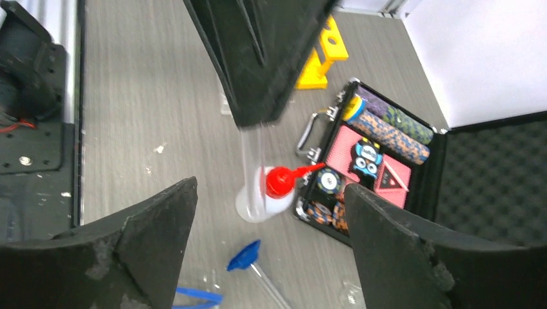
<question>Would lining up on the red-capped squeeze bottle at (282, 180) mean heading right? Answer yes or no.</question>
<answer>Yes.</answer>
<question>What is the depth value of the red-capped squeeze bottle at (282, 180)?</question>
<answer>29.9cm.</answer>
